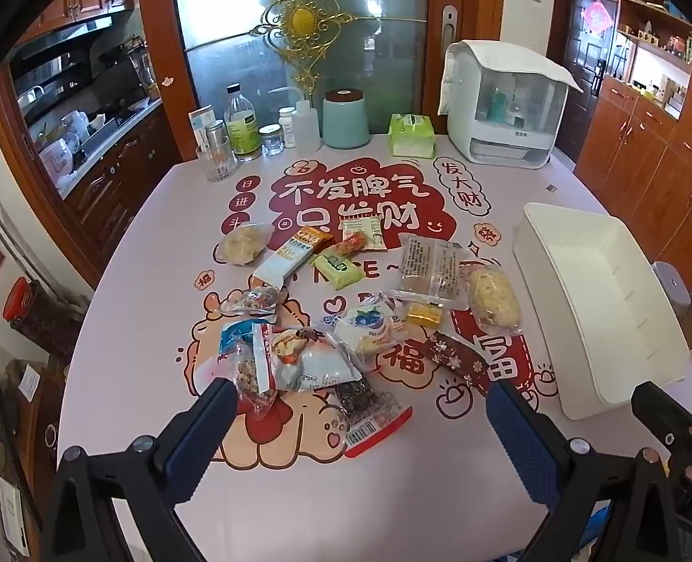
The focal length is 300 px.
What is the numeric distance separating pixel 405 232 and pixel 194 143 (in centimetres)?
62.1

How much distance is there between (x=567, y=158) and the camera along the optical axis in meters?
2.130

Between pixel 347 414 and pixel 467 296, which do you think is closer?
pixel 347 414

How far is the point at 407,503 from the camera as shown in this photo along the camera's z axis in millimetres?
225

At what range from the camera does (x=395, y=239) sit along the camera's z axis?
0.448m

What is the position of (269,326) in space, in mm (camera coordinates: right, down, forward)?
(-82, 48, 307)

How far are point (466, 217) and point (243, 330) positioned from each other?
0.395 metres

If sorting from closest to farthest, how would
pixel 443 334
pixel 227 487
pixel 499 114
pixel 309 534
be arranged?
1. pixel 309 534
2. pixel 227 487
3. pixel 443 334
4. pixel 499 114

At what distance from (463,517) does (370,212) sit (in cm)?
45.5

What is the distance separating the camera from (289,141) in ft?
2.153

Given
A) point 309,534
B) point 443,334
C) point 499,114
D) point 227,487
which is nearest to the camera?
point 309,534

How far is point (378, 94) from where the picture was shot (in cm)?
64.7

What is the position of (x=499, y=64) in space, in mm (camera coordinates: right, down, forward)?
(284, -419, 398)

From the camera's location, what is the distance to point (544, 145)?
523mm

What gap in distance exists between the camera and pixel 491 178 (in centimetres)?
55.9

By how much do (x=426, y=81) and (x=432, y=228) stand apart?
0.439 metres

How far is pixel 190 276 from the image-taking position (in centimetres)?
42.7

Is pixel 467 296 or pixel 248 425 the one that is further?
pixel 467 296

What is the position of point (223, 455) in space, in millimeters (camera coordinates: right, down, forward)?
(-136, 187, 262)

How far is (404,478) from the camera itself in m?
0.243

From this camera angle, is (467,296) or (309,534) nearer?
(309,534)

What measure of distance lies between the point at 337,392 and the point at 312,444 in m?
0.062

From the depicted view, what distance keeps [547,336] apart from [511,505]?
21.4 cm
